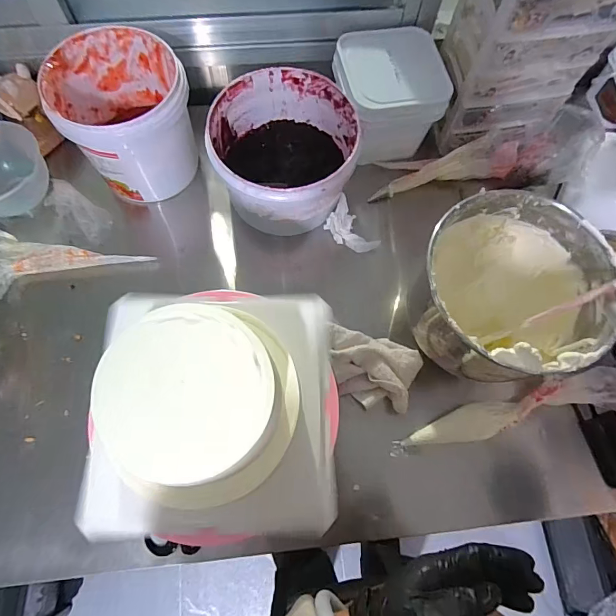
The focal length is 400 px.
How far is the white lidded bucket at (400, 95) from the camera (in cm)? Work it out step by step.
Opposite edges: (392, 27), (392, 160)
Real size: about 23.6 cm
Apparent size = 160 - 27 = 133 px
Distance from the camera = focal length * real size / apparent size = 400 * 23.6 / 133 = 71.0 cm
